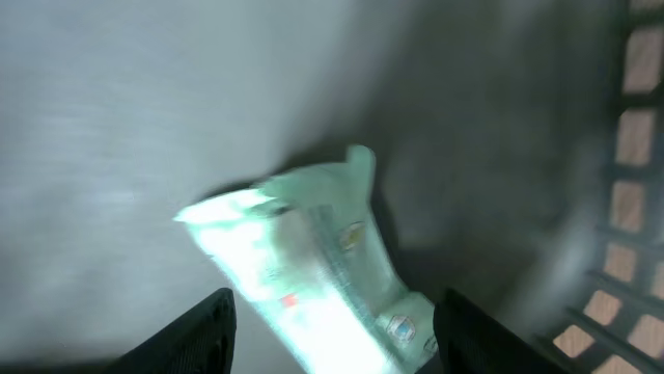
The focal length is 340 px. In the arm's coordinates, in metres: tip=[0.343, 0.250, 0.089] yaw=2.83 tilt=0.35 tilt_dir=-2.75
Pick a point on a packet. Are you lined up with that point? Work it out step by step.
Packet: pixel (310, 275)
Going straight down, the gripper lands at: (309, 261)
Gap right in the image ≈ 0.000 m
Gap up in the image ≈ -0.006 m
Image right, in the arm's axes = (cos(yaw), sin(yaw)) = (cos(2.83), sin(2.83)) = (-0.952, 0.307)
Image up, in the arm's axes = (-sin(yaw), cos(yaw)) = (-0.307, -0.952)
Move = gap right × image right + gap up × image up = 0.000 × (-0.952, 0.307) + (-0.006) × (-0.307, -0.952) = (0.002, 0.006) m
Target = tip + move = (0.343, 0.250) + (0.002, 0.006) = (0.345, 0.256) m
Length of the move = √(0.002² + 0.006²) = 0.006 m
Lined up (within 0.02 m)? 0.006 < 0.02, so yes
